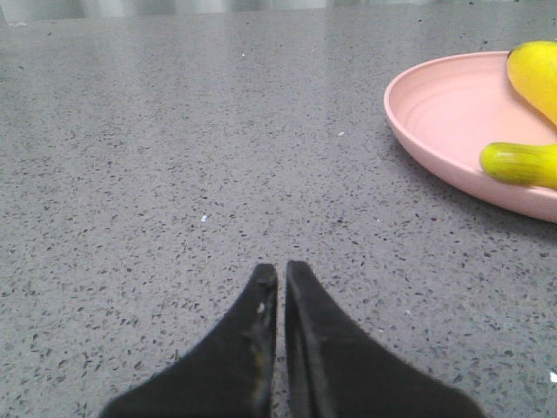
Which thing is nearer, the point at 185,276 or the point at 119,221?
the point at 185,276

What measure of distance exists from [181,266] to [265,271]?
92 mm

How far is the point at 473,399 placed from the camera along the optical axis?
137 millimetres

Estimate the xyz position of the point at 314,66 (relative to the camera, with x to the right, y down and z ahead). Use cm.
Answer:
(3.4, -11.9, 40.8)

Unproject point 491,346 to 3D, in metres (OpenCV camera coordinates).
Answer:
(0.075, 0.054, 0.153)

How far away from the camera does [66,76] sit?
0.404 m

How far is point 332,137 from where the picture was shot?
0.287 m

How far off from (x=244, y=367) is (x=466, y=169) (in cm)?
16.6

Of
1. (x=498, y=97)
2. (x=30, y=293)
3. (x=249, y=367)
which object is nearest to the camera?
(x=249, y=367)

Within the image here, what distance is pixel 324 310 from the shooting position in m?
0.085

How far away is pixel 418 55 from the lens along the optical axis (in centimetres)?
42.6

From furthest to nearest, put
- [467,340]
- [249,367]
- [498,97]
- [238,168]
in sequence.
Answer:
[498,97], [238,168], [467,340], [249,367]

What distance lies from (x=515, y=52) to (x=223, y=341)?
314 mm

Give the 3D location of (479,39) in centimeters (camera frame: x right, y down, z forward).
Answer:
(21.4, -16.2, 46.1)

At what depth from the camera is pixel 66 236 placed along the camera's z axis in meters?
0.208

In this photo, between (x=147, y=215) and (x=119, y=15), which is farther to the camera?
(x=119, y=15)

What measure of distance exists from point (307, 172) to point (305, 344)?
0.182m

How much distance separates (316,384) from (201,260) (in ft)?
0.455

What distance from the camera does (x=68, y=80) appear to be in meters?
0.393

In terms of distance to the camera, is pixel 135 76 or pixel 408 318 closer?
pixel 408 318

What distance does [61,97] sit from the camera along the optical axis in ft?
1.183

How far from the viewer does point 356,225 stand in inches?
8.24

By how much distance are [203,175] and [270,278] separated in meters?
0.159
